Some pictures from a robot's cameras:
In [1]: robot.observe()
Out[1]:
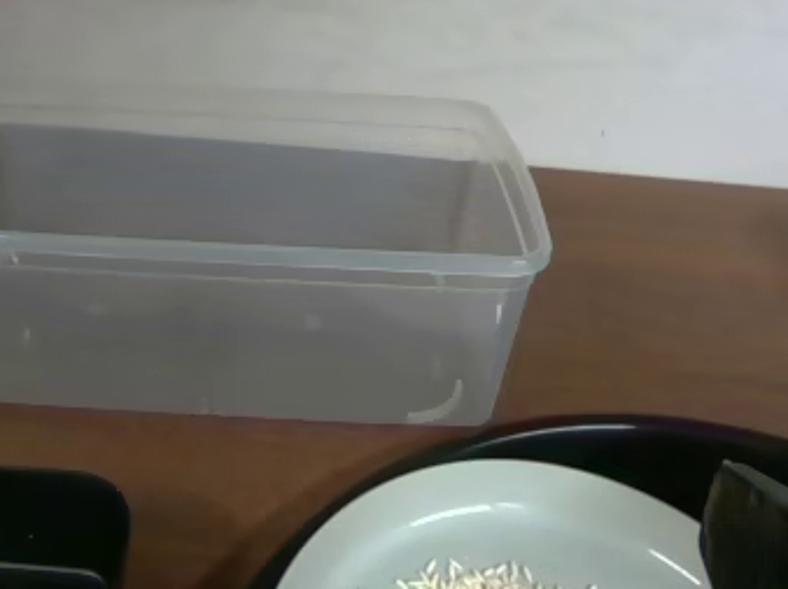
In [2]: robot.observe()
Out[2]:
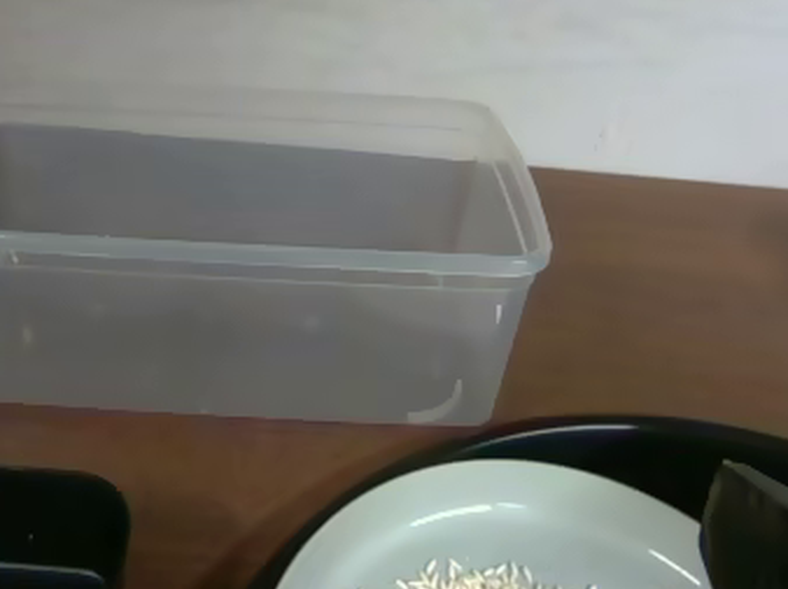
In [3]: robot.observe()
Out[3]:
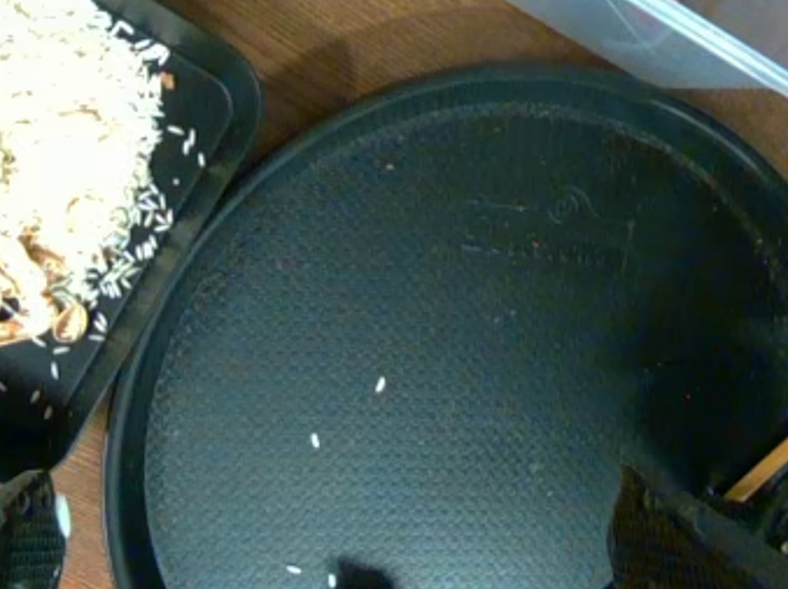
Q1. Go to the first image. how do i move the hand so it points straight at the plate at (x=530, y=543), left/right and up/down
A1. Right 7.2 centimeters, then down 15.7 centimeters

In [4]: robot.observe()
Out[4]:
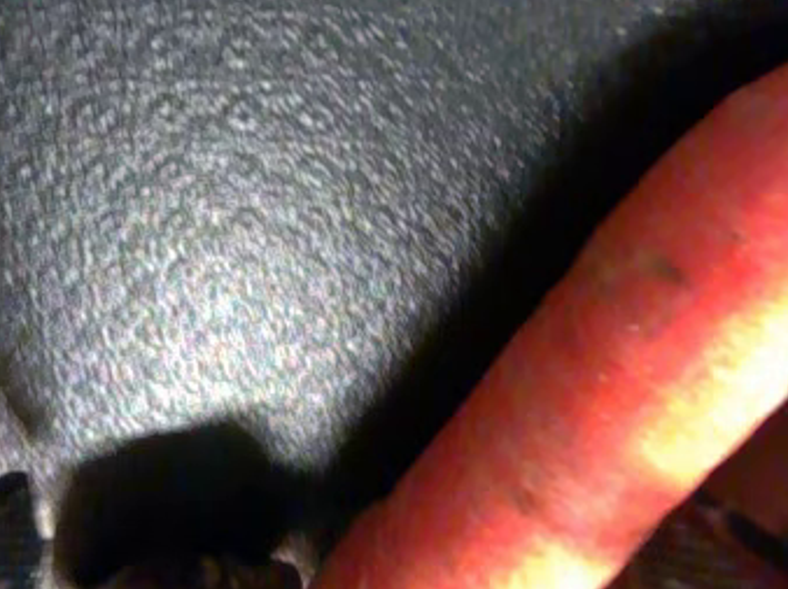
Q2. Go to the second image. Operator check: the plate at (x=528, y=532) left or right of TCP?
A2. Right

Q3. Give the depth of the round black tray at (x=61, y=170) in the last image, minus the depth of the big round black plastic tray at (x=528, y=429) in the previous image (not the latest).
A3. -28.5 centimeters

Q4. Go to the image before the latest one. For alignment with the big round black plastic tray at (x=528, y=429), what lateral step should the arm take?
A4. Right 8.8 centimeters

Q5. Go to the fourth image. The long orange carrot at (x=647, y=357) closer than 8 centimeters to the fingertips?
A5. Yes

